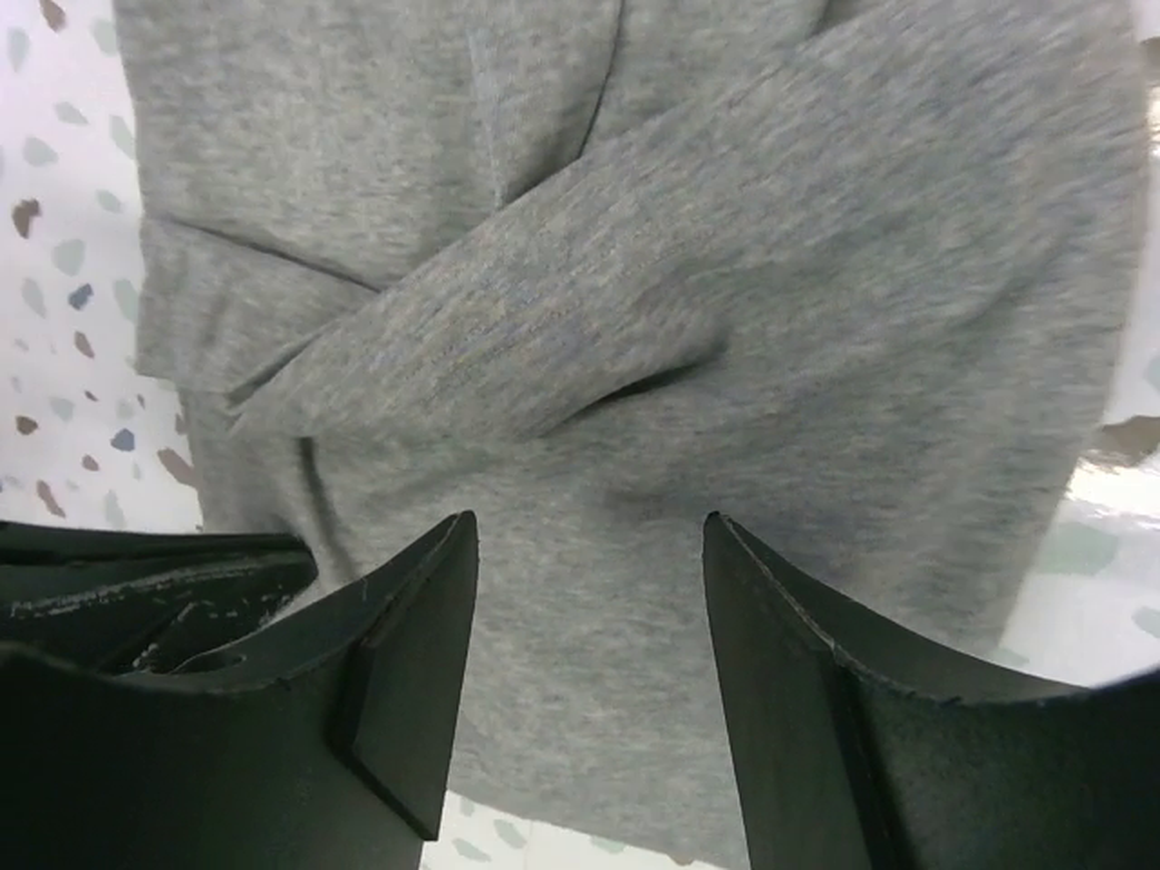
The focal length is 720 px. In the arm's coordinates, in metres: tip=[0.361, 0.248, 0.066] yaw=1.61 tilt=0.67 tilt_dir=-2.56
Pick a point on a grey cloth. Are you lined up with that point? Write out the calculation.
Grey cloth: at (599, 272)
Going straight down, the gripper lands at: (635, 483)
Offset right in the picture ≈ -0.005 m
Offset up in the picture ≈ 0.051 m
Picture right, in the arm's axes = (cos(yaw), sin(yaw)) = (cos(1.61), sin(1.61)) = (-0.039, 0.999)
Picture up, in the arm's axes = (-sin(yaw), cos(yaw)) = (-0.999, -0.039)
Move = offset right × picture right + offset up × picture up = -0.005 × (-0.039, 0.999) + 0.051 × (-0.999, -0.039) = (-0.051, -0.007) m
Goal = tip + move = (0.361, 0.248) + (-0.051, -0.007) = (0.310, 0.241) m
Length of the move = √((-0.051)² + (-0.007)²) = 0.051 m
Lined up (within 0.02 m)? 0.051 ≥ 0.02, so no
